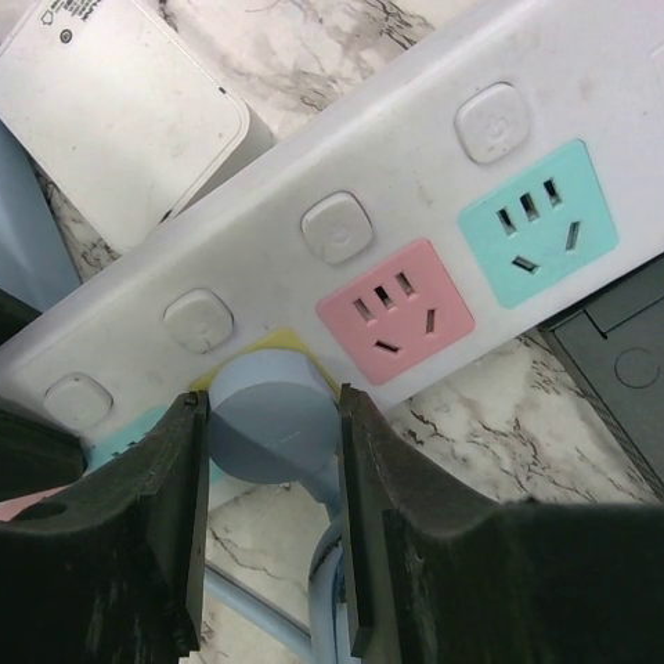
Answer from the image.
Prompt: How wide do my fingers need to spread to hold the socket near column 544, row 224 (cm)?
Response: 3.4 centimetres.

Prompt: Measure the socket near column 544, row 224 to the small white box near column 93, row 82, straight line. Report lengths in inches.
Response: 6.4 inches.

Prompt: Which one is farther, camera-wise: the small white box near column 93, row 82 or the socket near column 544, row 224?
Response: The small white box.

